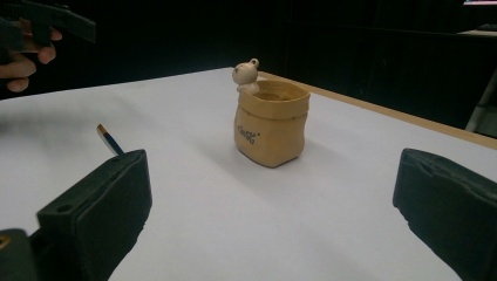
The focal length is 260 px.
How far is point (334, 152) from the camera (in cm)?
31.2
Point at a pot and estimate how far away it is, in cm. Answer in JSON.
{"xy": [271, 123], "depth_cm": 25.2}
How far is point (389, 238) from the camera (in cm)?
19.7
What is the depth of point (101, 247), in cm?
6.1
